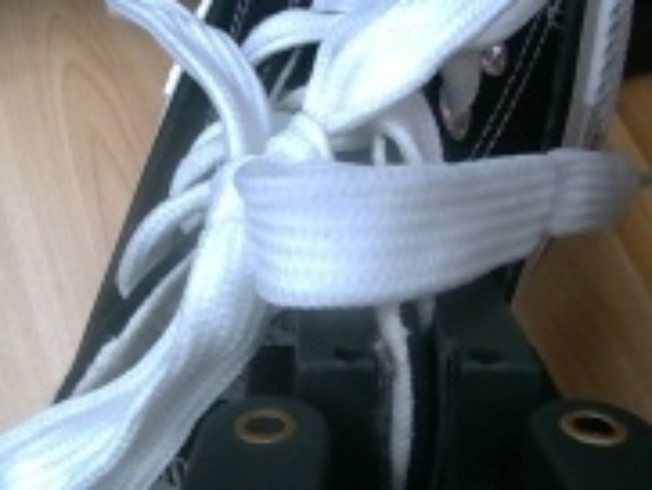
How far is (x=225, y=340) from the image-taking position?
0.322 feet

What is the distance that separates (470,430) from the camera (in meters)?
0.08

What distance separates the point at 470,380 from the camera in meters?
0.08

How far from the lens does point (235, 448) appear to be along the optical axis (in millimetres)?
70

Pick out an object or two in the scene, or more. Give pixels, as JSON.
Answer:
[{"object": "laces", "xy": [390, 217]}]

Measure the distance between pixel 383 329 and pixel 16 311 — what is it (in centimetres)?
25.9

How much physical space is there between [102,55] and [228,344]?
28.7 cm

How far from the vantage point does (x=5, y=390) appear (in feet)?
0.98

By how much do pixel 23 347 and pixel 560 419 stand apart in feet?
0.90

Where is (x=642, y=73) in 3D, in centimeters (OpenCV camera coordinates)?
(13.0, -7.0, 32.8)

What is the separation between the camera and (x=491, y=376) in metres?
0.08

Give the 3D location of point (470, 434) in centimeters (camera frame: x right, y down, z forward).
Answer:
(1.5, 1.9, 8.0)

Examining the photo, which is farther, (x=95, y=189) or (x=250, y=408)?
(x=95, y=189)

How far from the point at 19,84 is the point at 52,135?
0.03 meters

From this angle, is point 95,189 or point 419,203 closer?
point 419,203

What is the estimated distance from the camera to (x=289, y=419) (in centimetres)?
7.5

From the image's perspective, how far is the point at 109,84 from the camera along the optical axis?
0.35m

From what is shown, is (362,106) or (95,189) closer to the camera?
(362,106)
